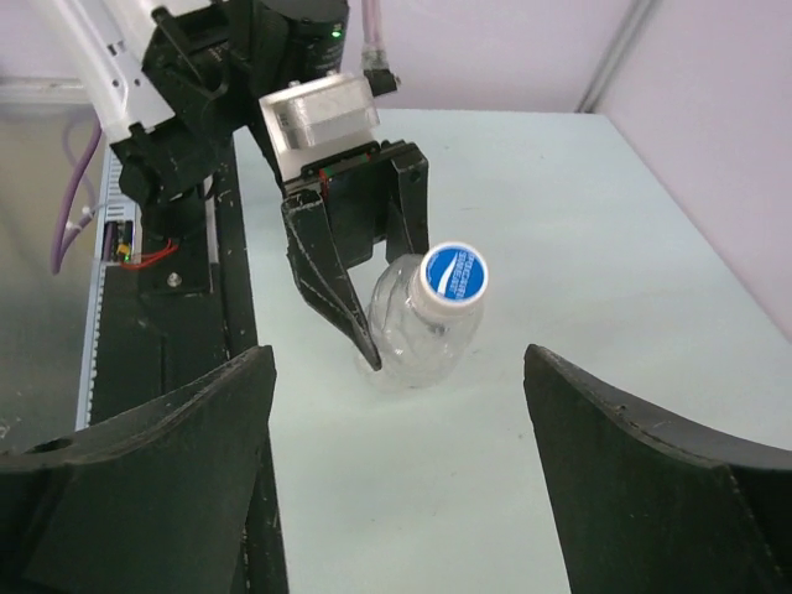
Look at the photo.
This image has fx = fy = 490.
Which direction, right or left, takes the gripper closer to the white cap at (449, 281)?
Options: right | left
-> right
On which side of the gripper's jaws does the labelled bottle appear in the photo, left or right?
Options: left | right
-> right
